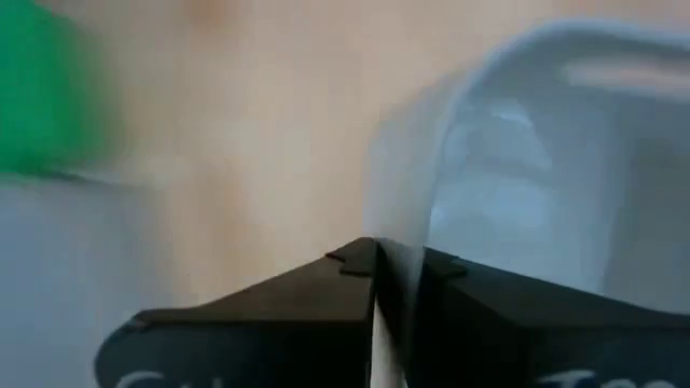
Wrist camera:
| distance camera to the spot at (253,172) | 25 centimetres. |
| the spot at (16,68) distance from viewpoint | 30 centimetres. |
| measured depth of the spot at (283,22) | 23 centimetres. |
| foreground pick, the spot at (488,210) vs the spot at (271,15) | The spot at (488,210). |
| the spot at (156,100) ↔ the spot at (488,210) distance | 27 centimetres. |
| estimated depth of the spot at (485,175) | 17 centimetres. |
